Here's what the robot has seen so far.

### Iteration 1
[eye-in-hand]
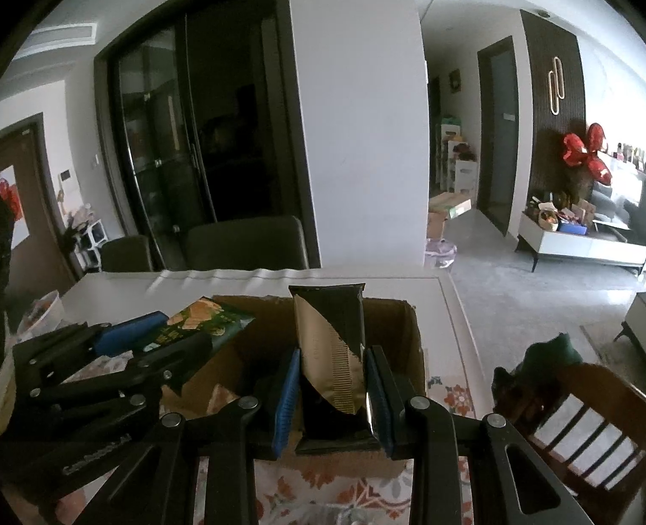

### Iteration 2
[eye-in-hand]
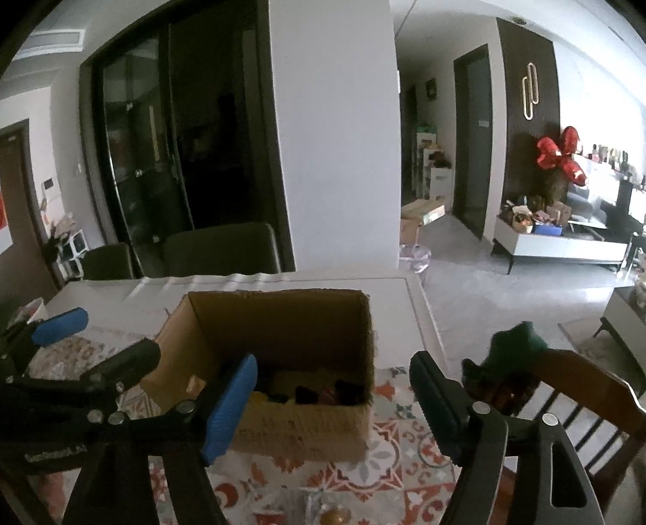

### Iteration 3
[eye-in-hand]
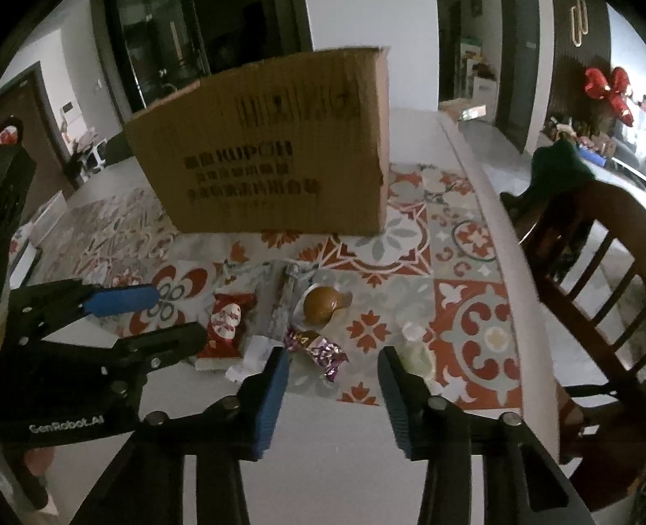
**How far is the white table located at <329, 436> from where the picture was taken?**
Roughly 0.124 m from the viewpoint.

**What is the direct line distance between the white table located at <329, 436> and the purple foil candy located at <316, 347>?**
Roughly 0.053 m.

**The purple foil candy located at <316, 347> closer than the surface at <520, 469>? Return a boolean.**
false

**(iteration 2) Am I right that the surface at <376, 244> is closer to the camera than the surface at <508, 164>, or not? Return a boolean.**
true

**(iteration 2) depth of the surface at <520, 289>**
1.623 m or so.

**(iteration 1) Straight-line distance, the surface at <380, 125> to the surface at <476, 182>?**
About 2.482 m apart.

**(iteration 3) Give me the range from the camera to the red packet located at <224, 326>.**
Looks like 0.163 m.

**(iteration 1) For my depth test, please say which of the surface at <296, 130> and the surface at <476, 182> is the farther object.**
The surface at <476, 182> is the more distant one.

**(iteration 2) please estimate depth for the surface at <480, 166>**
2.382 m, roughly.

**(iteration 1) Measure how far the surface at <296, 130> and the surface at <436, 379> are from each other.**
About 1.198 m apart.

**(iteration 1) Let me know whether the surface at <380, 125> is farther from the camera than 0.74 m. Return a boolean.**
true

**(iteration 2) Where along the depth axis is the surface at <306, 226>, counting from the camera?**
I'd say 1.405 m.

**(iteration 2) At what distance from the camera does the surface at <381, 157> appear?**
Around 1.200 m.

